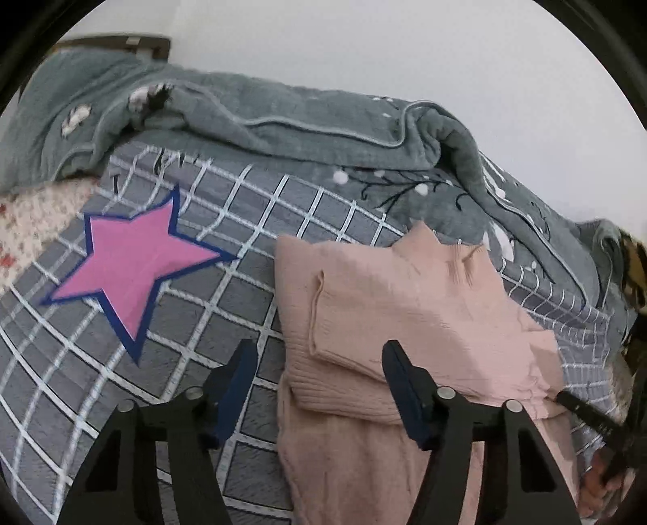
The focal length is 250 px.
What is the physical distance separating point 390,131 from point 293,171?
160 millimetres

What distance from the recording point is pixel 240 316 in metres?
0.167

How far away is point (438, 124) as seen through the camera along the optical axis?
26.7 cm

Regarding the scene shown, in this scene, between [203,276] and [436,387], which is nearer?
[436,387]

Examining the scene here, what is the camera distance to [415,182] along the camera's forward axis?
0.299 meters

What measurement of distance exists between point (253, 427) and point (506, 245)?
410 millimetres

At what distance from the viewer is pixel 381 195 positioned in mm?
303

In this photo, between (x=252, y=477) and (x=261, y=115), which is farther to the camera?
(x=261, y=115)

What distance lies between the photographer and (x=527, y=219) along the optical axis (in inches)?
12.29

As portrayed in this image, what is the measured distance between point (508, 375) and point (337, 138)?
34.5 centimetres

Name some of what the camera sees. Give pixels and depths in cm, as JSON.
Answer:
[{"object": "pink ribbed knit garment", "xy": [404, 323], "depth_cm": 17.8}, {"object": "rumpled grey-green blanket", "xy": [283, 121], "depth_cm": 26.4}]

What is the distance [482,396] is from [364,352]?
12.1cm

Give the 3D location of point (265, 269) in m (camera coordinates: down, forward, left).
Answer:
(-0.009, 0.208, 0.046)

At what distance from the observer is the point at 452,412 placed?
6.3 centimetres

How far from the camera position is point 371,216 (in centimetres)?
29.0

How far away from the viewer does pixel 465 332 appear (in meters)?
0.220

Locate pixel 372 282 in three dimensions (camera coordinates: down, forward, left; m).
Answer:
(0.001, 0.198, -0.042)

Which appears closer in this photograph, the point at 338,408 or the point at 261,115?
the point at 338,408
